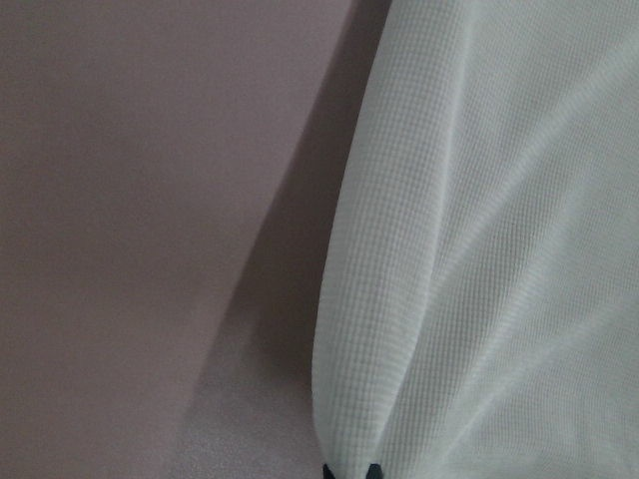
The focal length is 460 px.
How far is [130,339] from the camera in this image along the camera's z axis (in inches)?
6.48

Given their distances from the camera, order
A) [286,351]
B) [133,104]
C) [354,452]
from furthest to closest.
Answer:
[286,351] → [133,104] → [354,452]

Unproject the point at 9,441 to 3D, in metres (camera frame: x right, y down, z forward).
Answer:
(-0.104, 0.067, 0.154)

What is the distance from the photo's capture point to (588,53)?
0.721 ft

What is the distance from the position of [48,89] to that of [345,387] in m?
0.136

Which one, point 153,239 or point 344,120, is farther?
point 344,120

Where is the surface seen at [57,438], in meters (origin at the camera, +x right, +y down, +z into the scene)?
(-0.090, 0.068, 0.159)

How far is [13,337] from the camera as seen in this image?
0.153 meters

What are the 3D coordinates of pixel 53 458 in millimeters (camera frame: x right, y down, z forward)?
(-92, 74, 159)

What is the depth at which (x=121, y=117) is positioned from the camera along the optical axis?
0.160 m

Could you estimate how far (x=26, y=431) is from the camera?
156 mm

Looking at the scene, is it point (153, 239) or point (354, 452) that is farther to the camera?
point (153, 239)

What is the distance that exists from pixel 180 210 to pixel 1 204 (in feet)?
0.183

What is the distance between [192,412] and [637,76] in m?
0.261

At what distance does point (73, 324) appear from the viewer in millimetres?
158

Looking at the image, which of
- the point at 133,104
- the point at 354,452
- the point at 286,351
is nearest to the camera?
the point at 354,452

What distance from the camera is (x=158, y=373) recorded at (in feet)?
0.553

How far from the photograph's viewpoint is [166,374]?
0.169 metres

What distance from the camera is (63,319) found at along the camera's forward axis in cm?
15.7

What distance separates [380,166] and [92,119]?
99mm

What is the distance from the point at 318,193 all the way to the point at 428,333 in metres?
0.071

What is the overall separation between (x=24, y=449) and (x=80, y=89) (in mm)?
123
